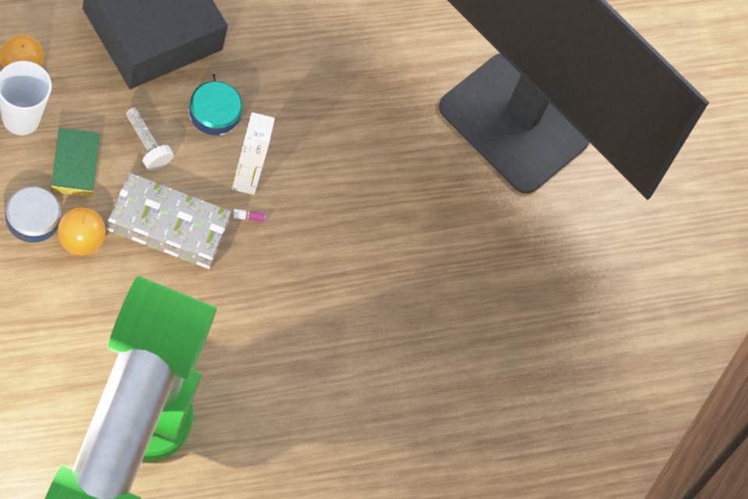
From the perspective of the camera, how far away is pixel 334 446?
3.864 meters

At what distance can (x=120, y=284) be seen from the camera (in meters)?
3.915

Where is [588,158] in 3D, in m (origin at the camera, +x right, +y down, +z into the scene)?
(0.354, -0.150, 4.146)

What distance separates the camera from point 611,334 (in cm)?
402.0

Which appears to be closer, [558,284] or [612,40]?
[612,40]

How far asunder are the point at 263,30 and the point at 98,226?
0.482 m

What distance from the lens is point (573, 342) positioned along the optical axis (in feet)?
13.136

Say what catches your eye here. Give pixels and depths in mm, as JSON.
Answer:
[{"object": "can", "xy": [33, 214], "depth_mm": 3901}]

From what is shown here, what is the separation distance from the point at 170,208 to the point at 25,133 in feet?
0.876

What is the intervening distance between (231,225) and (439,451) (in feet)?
1.604

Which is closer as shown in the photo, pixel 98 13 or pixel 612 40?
pixel 612 40

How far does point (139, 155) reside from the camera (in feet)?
13.166

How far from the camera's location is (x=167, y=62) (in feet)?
13.269

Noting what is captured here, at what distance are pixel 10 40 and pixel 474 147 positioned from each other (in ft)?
2.524

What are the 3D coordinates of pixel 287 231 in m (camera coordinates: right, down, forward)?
(-0.137, -0.029, 4.001)

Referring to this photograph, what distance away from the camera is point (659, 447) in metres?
3.953

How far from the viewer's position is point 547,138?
4.138 metres
